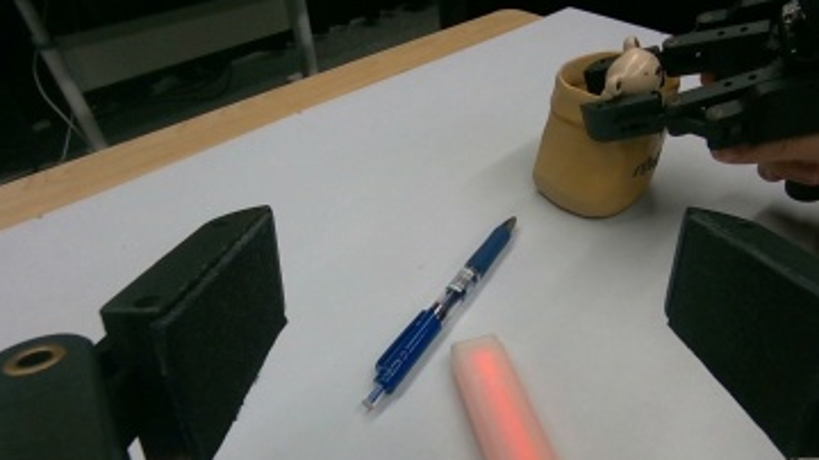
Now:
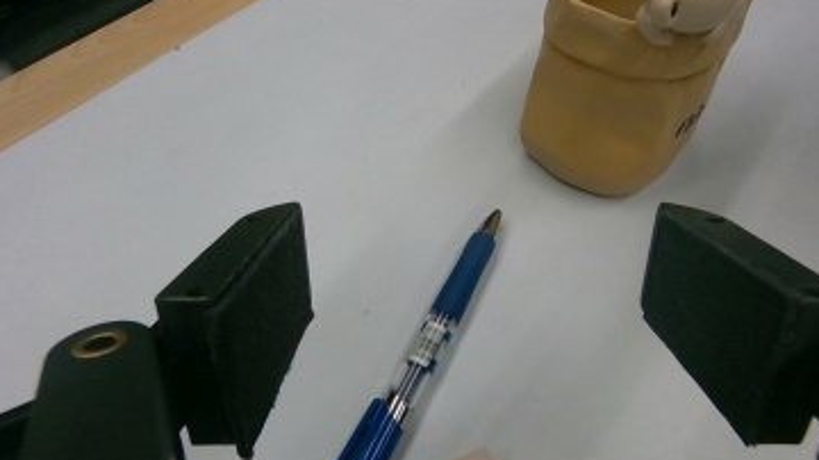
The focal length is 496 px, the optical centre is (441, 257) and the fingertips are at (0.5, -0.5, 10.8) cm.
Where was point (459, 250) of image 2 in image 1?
[485, 240]
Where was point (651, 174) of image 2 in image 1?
[621, 201]
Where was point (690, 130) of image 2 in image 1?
[647, 176]
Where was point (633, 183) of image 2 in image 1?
[609, 206]
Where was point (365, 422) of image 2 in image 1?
[414, 323]
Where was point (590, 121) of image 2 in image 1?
[579, 160]
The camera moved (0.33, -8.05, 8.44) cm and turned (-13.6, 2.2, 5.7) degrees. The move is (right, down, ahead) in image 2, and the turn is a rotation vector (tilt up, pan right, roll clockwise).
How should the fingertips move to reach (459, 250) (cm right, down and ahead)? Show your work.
In image 1: (485, 240)
Lens distortion: small
Without the rotation = (485, 240) rotated by (13.6, -2.2, -5.7) degrees = (459, 116)
Parallax in y = 116 - 250 = -134 px
Pixels from centre = 116 - 257 = -141 px
Depth = (focal length * move down - pixels from centre * move ahead) / parallax = (496 * (-8.05) - (-141) * 8.44) / (-134) = (-3992.8 - (-1190.04)) / (-134) = -2802.76 / (-134) = 20.9 cm
Right of the camera = (x - centre x) * depth / focal length = (459 - 441) * 20.9 / 496 = 0.8 cm
Down from the camera = (y - centre y) * depth / focal length = (250 - 257) * 20.9 / 496 = -0.3 cm
From the fingertips = (right, down, depth) - fingertips = (0.8, -0.3, 20.9) - (0.5, -0.5, 10.8) = (0.3, 0.2, 10.1) cm
If I closed now, would that point be between the fingertips? no
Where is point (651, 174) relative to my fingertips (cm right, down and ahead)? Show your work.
In image 1: (621, 201)
Lens distortion: small
Without the rotation = (621, 201) rotated by (13.6, -2.2, -5.7) degrees = (597, 60)
Parallax in y = 60 - 174 = -114 px
Pixels from centre = 60 - 257 = -197 px
Depth = (focal length * move down - pixels from centre * move ahead) / parallax = (496 * (-8.05) - (-197) * 8.44) / (-114) = (-3992.8 - (-1662.68)) / (-114) = -2330.12 / (-114) = 20.4 cm
Right of the camera = (x - centre x) * depth / focal length = (651 - 441) * 20.4 / 496 = 8.6 cm
Down from the camera = (y - centre y) * depth / focal length = (174 - 257) * 20.4 / 496 = -3.4 cm
From the fingertips = (right, down, depth) - fingertips = (8.6, -3.4, 20.4) - (0.5, -0.5, 10.8) = (8.1, -2.9, 9.6) cm
If I closed now, would that point be between the fingertips? no
